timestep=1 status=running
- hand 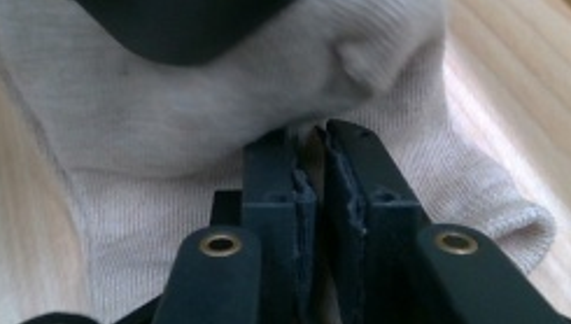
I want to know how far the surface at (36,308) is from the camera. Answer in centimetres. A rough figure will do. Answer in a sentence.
The surface at (36,308) appears at a camera distance of 10 cm.
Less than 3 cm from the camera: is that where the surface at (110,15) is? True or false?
False
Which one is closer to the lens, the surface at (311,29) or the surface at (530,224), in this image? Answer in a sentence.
In this photo, of the surface at (311,29) and the surface at (530,224), the one closer to the camera is the surface at (311,29).
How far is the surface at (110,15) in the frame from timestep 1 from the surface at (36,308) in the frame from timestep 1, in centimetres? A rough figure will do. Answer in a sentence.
The direct distance between the surface at (110,15) in the frame from timestep 1 and the surface at (36,308) in the frame from timestep 1 works out to 7 cm.
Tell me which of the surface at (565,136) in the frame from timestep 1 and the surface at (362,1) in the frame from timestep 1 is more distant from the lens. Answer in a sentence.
Comparing how far the surface at (565,136) in the frame from timestep 1 and the surface at (362,1) in the frame from timestep 1 are from the camera, the farther is the surface at (565,136) in the frame from timestep 1.
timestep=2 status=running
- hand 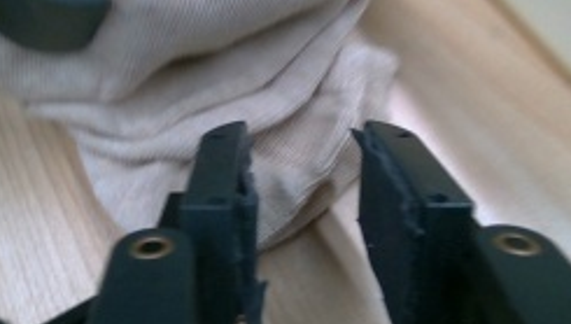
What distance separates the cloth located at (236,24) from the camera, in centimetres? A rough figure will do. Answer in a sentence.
Along the camera's viewing axis, the cloth located at (236,24) is 10 cm out.
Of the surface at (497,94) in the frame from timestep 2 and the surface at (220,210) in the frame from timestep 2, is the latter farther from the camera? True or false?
False
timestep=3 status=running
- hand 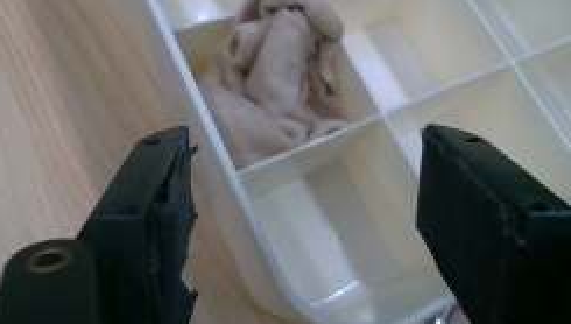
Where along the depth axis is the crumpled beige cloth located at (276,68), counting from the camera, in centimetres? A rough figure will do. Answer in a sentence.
In camera coordinates, the crumpled beige cloth located at (276,68) has a depth of 17 cm.
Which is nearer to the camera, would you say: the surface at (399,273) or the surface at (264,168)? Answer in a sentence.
Of the surface at (399,273) and the surface at (264,168), the shallower in depth is the surface at (264,168).
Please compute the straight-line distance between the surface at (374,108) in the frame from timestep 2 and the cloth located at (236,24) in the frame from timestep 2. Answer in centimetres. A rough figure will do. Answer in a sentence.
From the surface at (374,108) in the frame from timestep 2 to the cloth located at (236,24) in the frame from timestep 2 it is 4 cm.
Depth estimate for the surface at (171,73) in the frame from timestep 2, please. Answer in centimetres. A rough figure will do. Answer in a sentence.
Judging by eye, the surface at (171,73) in the frame from timestep 2 is 10 cm from the camera.
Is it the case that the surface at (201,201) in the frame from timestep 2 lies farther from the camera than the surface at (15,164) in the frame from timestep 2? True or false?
False
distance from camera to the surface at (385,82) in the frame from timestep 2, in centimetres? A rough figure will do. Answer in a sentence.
Measured from the camera, the surface at (385,82) in the frame from timestep 2 is 13 cm away.
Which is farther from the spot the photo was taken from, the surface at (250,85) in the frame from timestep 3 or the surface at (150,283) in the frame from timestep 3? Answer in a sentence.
From the camera's viewpoint, the farther of the surface at (250,85) in the frame from timestep 3 and the surface at (150,283) in the frame from timestep 3 is the surface at (250,85) in the frame from timestep 3.
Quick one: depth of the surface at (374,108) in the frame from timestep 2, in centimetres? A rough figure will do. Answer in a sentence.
Judging by eye, the surface at (374,108) in the frame from timestep 2 is 12 cm from the camera.
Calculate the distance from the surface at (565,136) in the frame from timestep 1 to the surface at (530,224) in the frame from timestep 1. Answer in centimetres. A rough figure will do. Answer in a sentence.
Taking depth into account, the surface at (565,136) in the frame from timestep 1 and the surface at (530,224) in the frame from timestep 1 are 5 cm apart.
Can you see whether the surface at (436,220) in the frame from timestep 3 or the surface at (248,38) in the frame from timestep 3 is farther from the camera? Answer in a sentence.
Of the pair the surface at (436,220) in the frame from timestep 3 and the surface at (248,38) in the frame from timestep 3, the one farther out is the surface at (248,38) in the frame from timestep 3.
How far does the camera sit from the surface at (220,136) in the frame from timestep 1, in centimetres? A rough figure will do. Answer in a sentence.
The surface at (220,136) in the frame from timestep 1 lies at roughly 9 cm from the camera.
